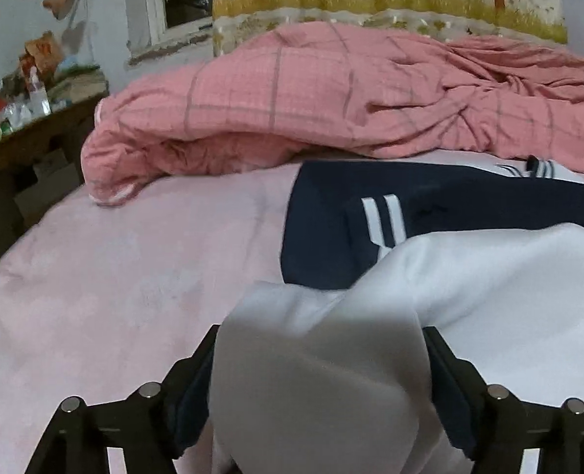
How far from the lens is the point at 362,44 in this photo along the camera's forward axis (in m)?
0.502

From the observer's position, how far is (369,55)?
1.601 ft

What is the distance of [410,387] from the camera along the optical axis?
93 mm

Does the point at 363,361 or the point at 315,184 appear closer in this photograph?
the point at 363,361

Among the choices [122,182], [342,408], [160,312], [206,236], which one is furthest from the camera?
[122,182]

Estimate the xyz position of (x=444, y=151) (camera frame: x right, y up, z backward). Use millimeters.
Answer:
(250, 146, -443)

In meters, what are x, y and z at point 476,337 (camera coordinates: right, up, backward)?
(0.089, -0.048, -0.120)

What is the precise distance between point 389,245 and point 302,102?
24.5 centimetres

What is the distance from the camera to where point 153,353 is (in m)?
0.178

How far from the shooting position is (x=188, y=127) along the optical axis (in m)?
0.367

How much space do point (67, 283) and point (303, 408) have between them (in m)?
0.301

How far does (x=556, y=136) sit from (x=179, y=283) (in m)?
0.608

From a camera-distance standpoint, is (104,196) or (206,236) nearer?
(206,236)

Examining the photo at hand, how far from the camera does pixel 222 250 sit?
0.274 m

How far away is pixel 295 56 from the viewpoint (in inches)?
15.30

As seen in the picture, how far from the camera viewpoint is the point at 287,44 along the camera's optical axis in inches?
21.05

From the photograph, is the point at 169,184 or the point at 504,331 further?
the point at 169,184

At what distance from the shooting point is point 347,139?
0.402 metres

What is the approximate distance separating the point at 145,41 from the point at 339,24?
3.315ft

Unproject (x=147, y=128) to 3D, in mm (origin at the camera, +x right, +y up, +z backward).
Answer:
(-203, 151, -364)

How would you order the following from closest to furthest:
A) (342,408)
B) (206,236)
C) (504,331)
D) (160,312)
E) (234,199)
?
(342,408) → (504,331) → (160,312) → (206,236) → (234,199)

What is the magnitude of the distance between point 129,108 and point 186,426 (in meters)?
0.435

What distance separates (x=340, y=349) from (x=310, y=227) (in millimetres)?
161
